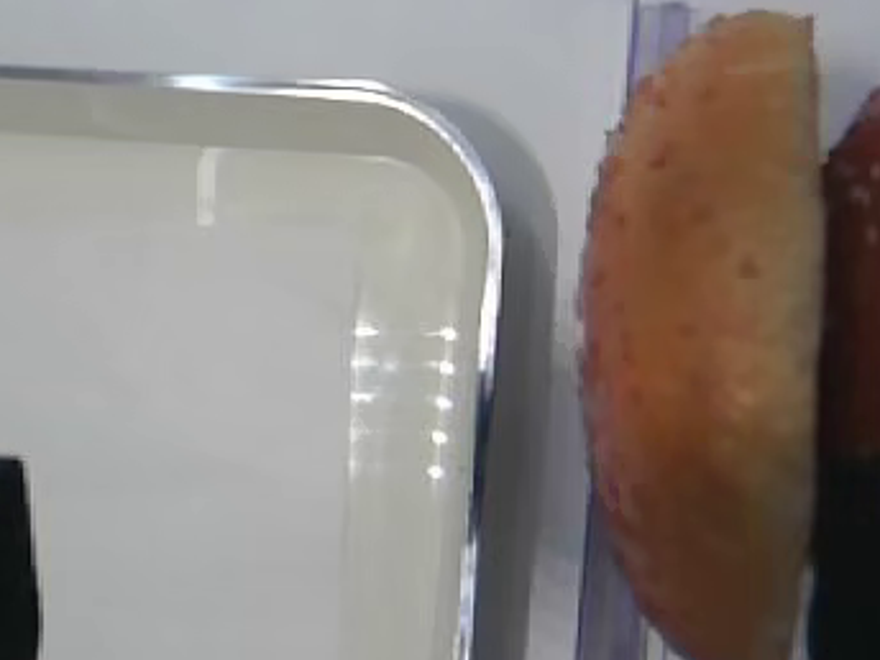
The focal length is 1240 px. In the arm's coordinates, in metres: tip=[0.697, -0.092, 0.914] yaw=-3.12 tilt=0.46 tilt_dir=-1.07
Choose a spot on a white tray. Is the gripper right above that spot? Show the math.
White tray: at (459, 477)
Where the gripper would land: (559, 424)
Error right in the picture ≈ -0.019 m
Error up in the picture ≈ -0.011 m
Picture right, in the arm's axes = (cos(yaw), sin(yaw)) = (cos(-3.12), sin(-3.12)) = (-1.000, -0.022)
Picture up, in the arm's axes = (-sin(yaw), cos(yaw)) = (0.022, -1.000)
Move = error right * picture right + error up * picture up = -0.019 * (-1.000, -0.022) + (-0.011) * (0.022, -1.000) = (0.019, 0.011) m
Goal = tip + move = (0.697, -0.092) + (0.019, 0.011) = (0.716, -0.081) m
Length of the move = sqrt(0.019^2 + 0.011^2) = 0.022 m
Lined up (within 0.02 m)? 0.022 >= 0.02, so no
